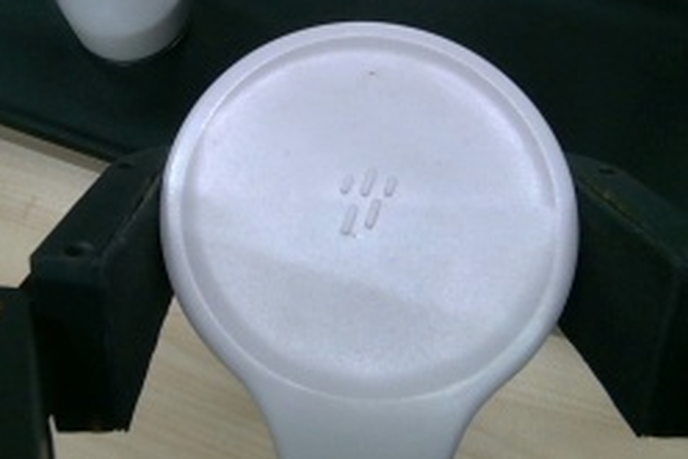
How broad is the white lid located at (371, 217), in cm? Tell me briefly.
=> The breadth of the white lid located at (371, 217) is about 5.3 centimetres.
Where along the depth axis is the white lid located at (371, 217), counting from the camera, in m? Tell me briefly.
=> The z-distance from the camera to the white lid located at (371, 217) is 0.077 metres.
